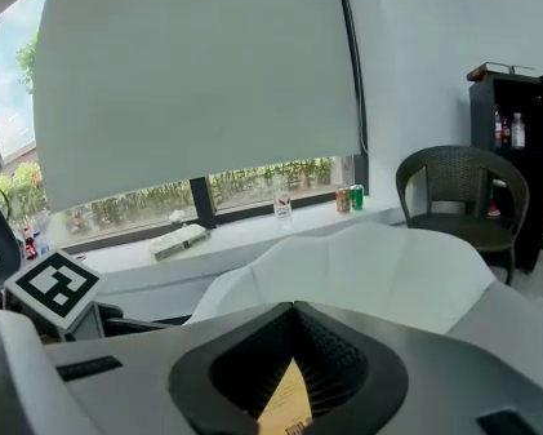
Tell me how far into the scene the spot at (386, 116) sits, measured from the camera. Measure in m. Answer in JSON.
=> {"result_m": 0.779}
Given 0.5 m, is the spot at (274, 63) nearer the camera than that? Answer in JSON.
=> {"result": false}
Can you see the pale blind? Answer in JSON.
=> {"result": true}
